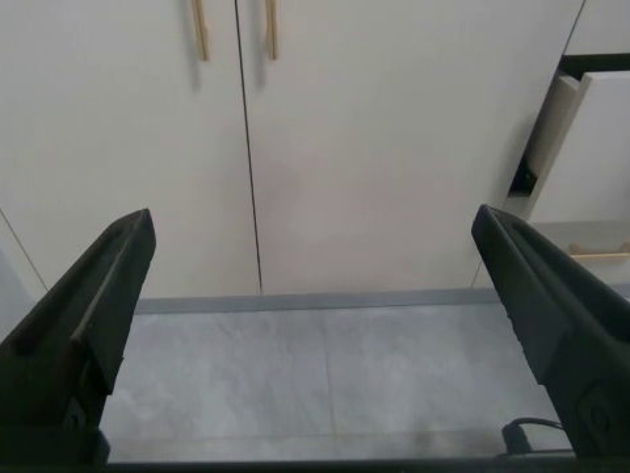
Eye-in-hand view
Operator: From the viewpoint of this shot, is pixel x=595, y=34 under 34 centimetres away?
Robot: No
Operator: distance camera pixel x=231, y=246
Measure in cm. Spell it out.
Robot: Seventy-five centimetres
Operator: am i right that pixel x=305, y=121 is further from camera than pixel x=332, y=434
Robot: No
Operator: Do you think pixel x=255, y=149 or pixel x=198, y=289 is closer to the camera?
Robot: Pixel x=255, y=149
